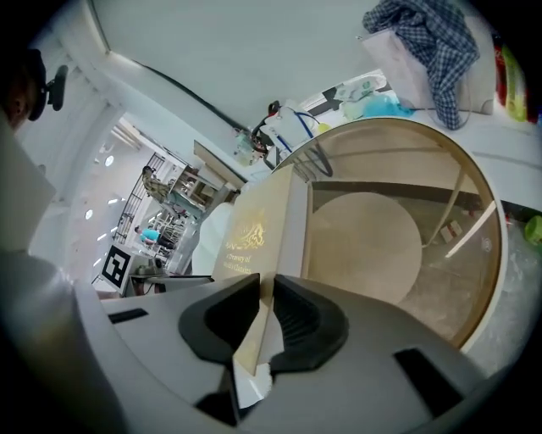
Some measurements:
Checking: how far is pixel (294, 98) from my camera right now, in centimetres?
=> 57.1
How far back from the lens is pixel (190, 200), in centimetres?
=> 234.1
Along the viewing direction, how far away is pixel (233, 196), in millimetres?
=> 2166
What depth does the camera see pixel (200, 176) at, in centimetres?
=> 219.3
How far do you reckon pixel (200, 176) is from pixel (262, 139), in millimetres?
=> 1797
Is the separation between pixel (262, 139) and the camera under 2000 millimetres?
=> yep
